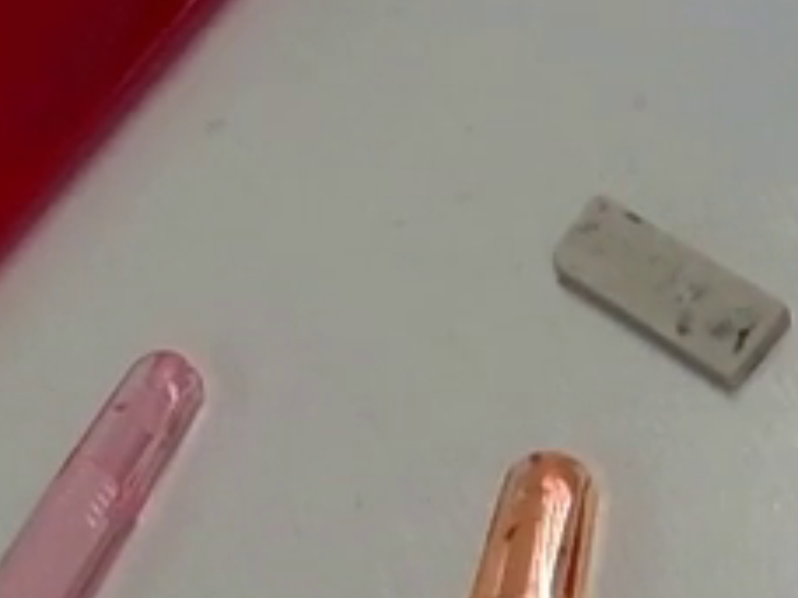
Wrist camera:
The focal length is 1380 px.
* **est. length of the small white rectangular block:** 0.05m.
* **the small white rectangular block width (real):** 0.02m.
